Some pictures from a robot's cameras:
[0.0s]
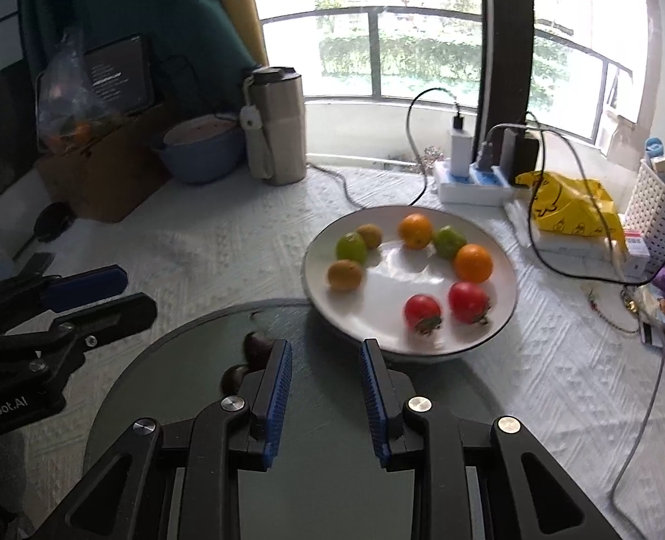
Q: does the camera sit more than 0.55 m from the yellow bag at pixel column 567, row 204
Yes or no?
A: no
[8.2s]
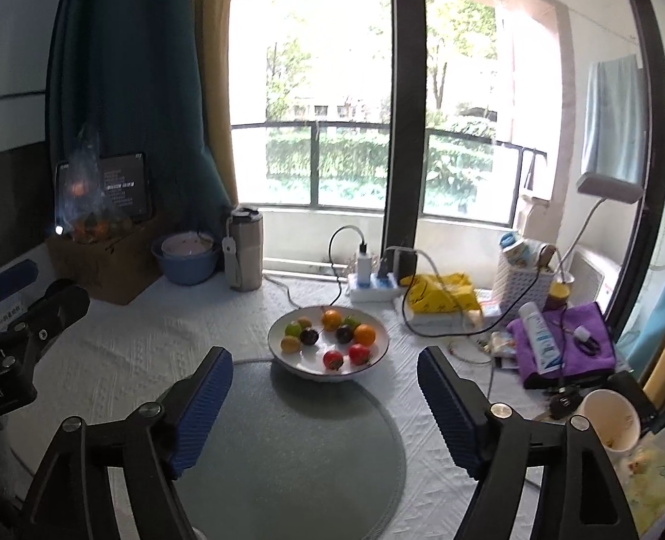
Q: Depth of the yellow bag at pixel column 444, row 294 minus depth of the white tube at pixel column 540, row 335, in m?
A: around 0.120 m
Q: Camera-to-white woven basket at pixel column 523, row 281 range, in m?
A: around 0.451 m
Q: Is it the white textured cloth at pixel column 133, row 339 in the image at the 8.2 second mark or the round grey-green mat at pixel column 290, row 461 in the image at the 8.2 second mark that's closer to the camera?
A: the round grey-green mat
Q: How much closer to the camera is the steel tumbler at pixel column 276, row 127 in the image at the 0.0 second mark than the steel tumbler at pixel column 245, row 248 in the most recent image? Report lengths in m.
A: 0.219 m
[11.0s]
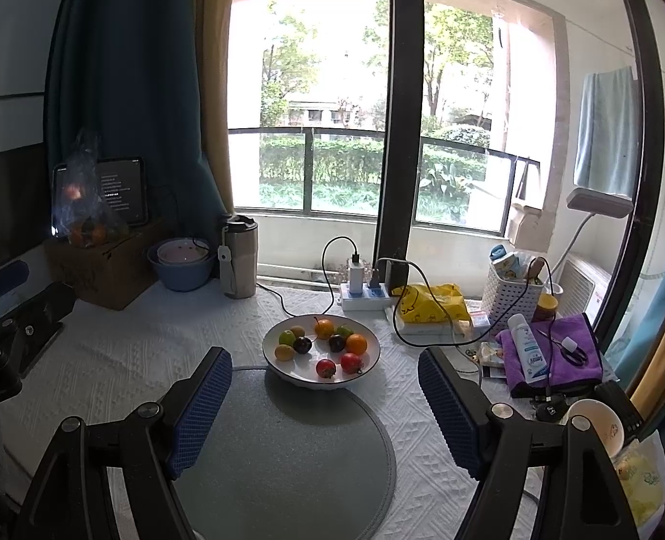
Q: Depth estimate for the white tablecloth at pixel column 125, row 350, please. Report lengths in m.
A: around 0.410 m
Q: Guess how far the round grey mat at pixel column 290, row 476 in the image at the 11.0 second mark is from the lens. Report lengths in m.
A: around 0.267 m
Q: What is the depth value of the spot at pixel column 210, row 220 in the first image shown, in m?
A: around 0.357 m
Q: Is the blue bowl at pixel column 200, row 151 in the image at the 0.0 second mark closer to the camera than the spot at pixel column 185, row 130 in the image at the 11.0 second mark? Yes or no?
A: yes
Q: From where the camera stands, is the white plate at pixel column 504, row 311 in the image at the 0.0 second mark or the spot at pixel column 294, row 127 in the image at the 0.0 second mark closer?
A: the white plate at pixel column 504, row 311 in the image at the 0.0 second mark
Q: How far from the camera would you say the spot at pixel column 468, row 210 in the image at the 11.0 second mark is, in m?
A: around 2.078 m
